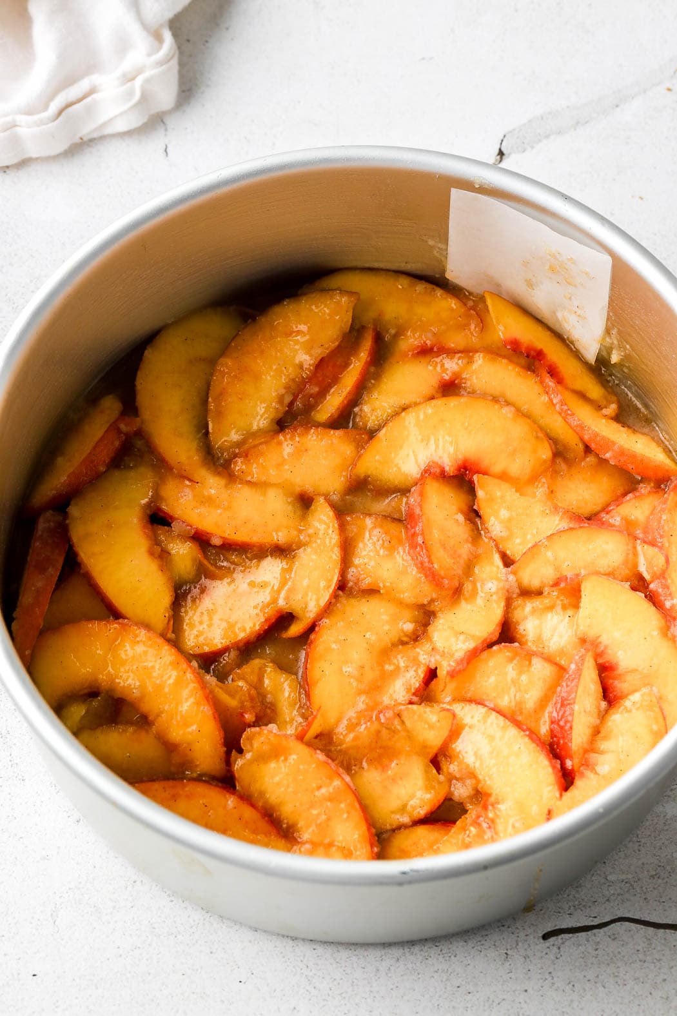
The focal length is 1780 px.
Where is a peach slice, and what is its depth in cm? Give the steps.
Pixel: (455, 444)
Opposite edges: (357, 458), (544, 436)
Apparent span = √((544 - 357)² + (458 - 436)²) = 188 px
Physical span ≈ 6.0 cm
Distance = focal length · physical span / apparent span = 1780 · 6.0 / 188 = 56.8 cm
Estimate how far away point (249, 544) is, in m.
0.56
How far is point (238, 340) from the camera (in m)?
0.58
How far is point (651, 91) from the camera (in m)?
0.65
